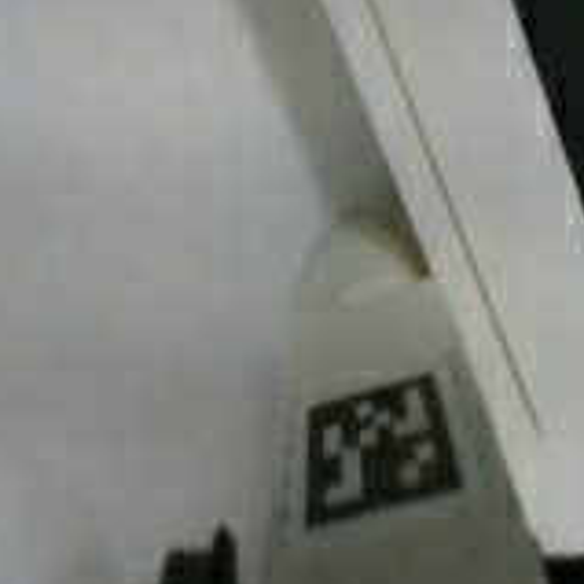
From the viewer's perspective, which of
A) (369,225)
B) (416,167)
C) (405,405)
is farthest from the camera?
(369,225)

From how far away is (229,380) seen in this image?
144 millimetres

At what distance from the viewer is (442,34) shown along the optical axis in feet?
0.35

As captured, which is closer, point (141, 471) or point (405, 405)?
point (405, 405)

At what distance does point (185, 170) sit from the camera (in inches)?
5.35

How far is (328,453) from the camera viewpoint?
0.08 m

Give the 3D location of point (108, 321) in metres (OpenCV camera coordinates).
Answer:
(-0.043, 0.004, 0.142)

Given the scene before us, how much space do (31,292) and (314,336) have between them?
0.258 ft

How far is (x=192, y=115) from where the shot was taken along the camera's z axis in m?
0.13

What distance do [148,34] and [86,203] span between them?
0.03m

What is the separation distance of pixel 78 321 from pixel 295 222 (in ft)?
0.17

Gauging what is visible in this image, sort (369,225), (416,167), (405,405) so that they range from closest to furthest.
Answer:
(405,405)
(416,167)
(369,225)

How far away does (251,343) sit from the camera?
5.60 inches

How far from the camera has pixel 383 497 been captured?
0.07 metres

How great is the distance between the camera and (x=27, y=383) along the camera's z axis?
0.14 m

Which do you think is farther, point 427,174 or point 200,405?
point 200,405

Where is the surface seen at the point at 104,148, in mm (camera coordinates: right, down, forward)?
(-42, -18, 135)

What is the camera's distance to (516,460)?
0.395 ft

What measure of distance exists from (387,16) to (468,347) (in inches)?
1.61

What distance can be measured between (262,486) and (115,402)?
0.04 metres

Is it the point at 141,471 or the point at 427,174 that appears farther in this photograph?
the point at 141,471

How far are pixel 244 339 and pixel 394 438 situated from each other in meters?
0.07

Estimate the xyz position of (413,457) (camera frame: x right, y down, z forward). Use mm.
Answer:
(15, 12, 73)
